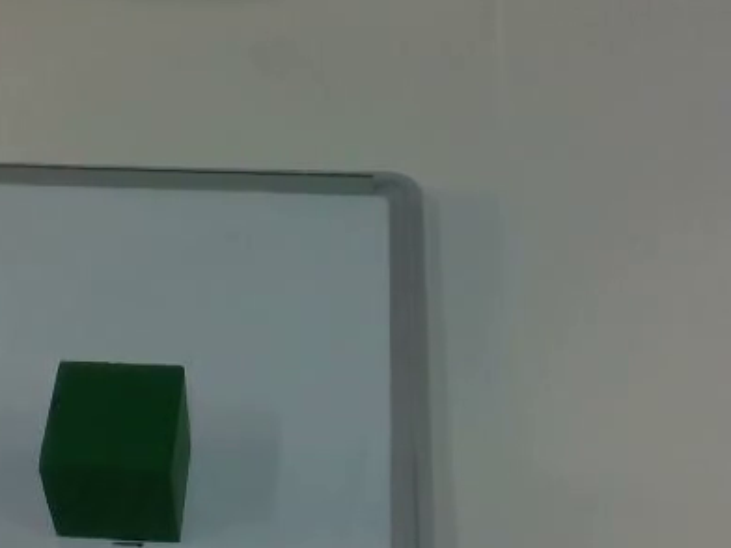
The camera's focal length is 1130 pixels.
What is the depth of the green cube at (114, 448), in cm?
43.3
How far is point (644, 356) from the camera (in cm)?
49.0
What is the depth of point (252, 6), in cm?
68.8
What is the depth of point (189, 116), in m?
0.615
